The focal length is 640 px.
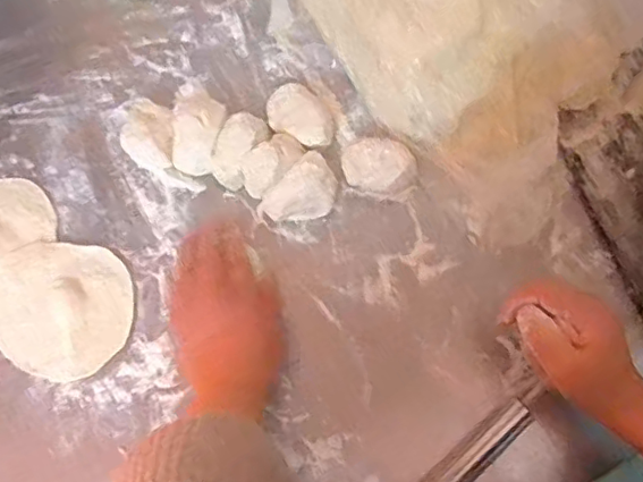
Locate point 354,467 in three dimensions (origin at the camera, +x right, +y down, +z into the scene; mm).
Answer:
(26, 174, 483)

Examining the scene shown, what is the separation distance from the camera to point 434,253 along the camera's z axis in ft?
1.757

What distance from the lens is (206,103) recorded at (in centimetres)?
54.8

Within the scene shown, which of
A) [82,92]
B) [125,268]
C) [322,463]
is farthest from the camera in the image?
[82,92]

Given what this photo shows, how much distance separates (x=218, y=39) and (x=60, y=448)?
37.6 cm

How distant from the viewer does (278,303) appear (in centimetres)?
52.3

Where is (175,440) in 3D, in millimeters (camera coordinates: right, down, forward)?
(-96, 133, 428)

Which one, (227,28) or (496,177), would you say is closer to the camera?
(496,177)

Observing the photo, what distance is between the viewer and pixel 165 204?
55.4cm

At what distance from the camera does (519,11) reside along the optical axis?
507 mm

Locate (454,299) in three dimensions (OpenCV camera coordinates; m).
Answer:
(0.111, 0.049, 0.524)

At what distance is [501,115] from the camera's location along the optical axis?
0.525 m

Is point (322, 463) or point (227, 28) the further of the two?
point (227, 28)

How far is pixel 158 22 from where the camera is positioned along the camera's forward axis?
0.615 metres

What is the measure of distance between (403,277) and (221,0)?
1.044ft

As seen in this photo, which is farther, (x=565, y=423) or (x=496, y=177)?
(x=496, y=177)

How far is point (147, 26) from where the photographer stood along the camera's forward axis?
614 millimetres

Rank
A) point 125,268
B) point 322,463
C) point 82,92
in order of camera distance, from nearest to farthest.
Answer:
point 322,463 → point 125,268 → point 82,92

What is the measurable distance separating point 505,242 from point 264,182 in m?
0.210

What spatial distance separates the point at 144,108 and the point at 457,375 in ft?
1.145

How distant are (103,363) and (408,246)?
0.864ft

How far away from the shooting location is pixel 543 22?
1.666 ft

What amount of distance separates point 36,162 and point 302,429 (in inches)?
12.74
